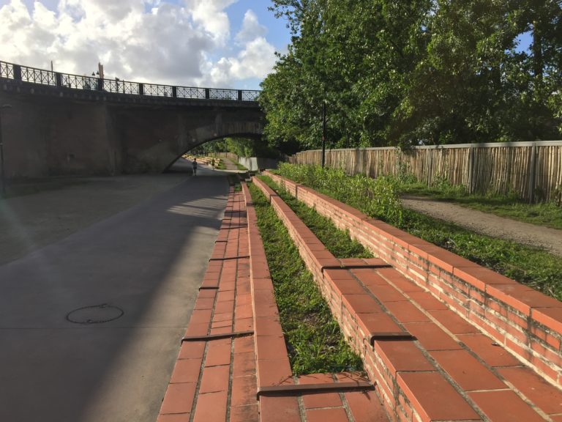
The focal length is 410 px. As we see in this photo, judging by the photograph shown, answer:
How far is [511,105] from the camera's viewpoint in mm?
10570

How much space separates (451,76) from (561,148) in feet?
15.6

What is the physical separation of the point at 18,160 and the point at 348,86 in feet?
70.3

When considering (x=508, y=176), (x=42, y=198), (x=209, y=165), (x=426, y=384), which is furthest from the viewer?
(x=209, y=165)

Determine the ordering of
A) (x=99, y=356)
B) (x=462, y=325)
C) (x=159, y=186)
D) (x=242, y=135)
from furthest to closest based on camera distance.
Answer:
(x=242, y=135), (x=159, y=186), (x=99, y=356), (x=462, y=325)

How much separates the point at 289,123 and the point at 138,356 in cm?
2066

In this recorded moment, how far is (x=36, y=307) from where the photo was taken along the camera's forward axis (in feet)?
15.1

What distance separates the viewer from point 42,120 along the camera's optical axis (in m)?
28.9

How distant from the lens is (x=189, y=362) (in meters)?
3.22

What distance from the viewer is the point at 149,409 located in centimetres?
286

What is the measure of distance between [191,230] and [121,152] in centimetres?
2739

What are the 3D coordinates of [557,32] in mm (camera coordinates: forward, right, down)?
(10453, 7019, -4527)

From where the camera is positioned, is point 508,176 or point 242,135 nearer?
point 508,176

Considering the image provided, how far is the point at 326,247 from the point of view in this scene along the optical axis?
15.9 feet

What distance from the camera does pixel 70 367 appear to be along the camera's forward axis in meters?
3.33

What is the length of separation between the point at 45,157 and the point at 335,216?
29.3 metres

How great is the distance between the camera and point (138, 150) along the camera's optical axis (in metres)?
34.5

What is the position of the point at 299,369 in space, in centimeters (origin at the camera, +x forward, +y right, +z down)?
(259, 12, 100)

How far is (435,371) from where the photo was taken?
6.89ft

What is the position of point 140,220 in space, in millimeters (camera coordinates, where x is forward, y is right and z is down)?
(10891, -3710, 242)

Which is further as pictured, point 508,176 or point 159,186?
point 159,186

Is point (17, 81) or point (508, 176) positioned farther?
point (17, 81)

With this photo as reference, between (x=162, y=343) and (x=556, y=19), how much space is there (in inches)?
477
